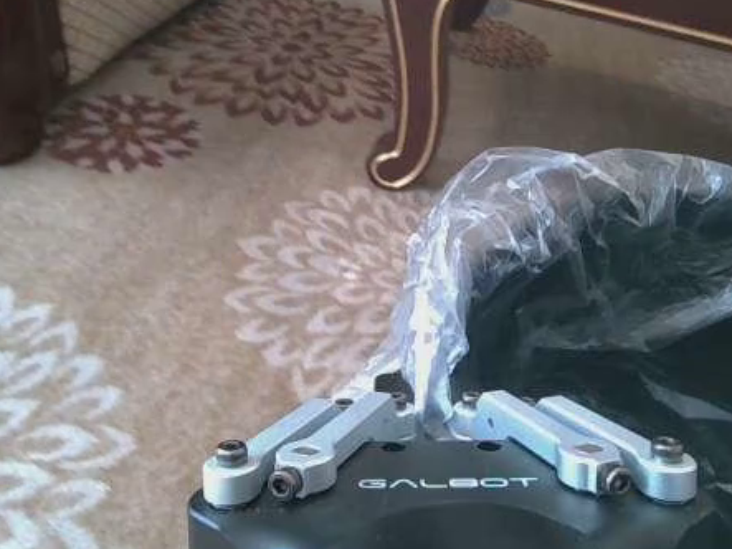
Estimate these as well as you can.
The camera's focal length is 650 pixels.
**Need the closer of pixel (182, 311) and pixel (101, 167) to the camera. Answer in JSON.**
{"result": "pixel (182, 311)"}

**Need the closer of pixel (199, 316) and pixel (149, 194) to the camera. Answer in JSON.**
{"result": "pixel (199, 316)"}

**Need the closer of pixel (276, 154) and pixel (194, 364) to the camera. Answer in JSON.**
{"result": "pixel (194, 364)"}

